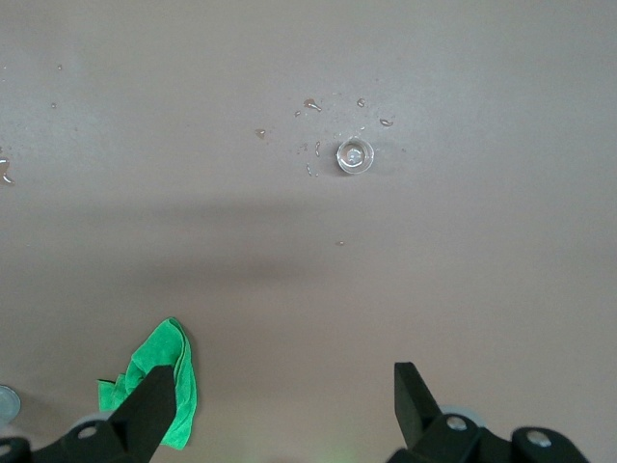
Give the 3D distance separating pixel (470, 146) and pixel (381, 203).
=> 162 mm.
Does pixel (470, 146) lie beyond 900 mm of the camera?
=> No.
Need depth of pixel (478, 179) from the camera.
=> 582 mm.
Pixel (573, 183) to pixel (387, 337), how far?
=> 385 mm.
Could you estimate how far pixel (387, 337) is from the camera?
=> 637 mm.
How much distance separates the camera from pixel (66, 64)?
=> 556 mm.
